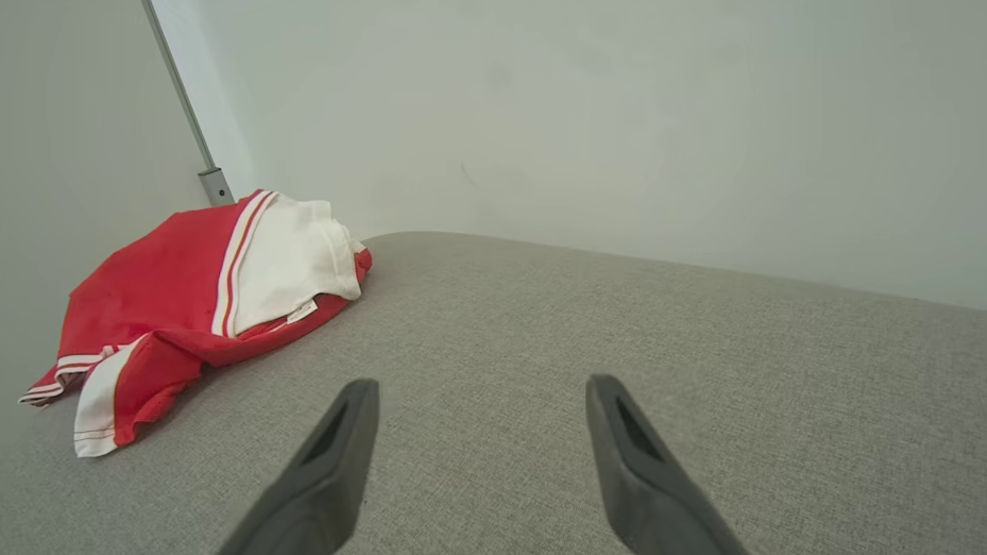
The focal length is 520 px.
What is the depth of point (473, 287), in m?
0.40
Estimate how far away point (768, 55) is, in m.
0.44
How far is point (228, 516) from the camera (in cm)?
25.0
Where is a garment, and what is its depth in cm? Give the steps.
Pixel: (248, 268)
Endpoints: (31, 402), (332, 217)
Size in pixels = sqrt((332 - 31)^2 + (402 - 217)^2) = 353 px
True size ≈ 28.5 cm
Depth = focal length * true size / size in pixels = 520 * 28.5 / 353 = 42.0 cm
